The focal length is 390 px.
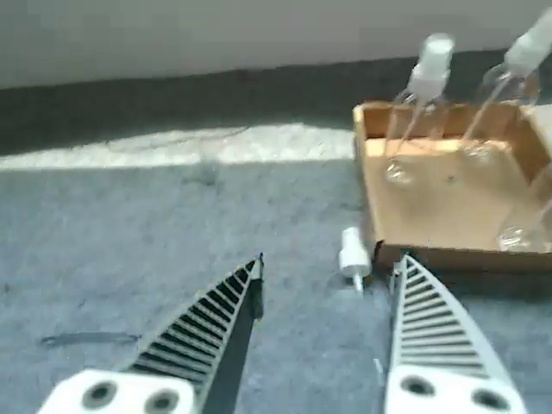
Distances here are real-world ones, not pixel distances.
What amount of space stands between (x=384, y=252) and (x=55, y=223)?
28.8 centimetres

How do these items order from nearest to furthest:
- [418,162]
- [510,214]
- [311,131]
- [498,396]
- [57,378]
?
[498,396] → [57,378] → [510,214] → [418,162] → [311,131]

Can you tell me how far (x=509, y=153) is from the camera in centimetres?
36.5

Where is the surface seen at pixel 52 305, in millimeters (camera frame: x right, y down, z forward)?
(-176, 78, 308)

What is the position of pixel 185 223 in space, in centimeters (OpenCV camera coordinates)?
(-8.0, 1.5, 34.5)

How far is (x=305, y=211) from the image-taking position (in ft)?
1.131

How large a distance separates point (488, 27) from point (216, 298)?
0.485m

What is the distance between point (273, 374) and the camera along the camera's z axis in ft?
0.878

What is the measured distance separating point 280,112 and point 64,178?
0.754 ft

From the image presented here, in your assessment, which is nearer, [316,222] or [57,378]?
[57,378]

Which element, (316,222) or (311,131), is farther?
(311,131)

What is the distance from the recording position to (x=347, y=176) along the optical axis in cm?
36.5

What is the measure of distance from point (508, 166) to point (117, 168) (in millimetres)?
372

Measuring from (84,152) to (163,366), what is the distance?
0.376 metres

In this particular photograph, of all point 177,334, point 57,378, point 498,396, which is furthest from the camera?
point 57,378

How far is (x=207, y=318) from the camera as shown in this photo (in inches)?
4.01

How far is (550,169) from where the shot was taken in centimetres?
31.4

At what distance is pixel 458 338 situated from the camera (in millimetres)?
84

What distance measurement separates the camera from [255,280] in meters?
0.121

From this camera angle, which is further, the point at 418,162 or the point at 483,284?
the point at 418,162

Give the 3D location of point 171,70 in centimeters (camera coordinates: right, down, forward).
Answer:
(-12.6, -16.5, 47.1)

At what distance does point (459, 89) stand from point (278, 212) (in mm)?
253

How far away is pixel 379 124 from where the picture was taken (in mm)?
380
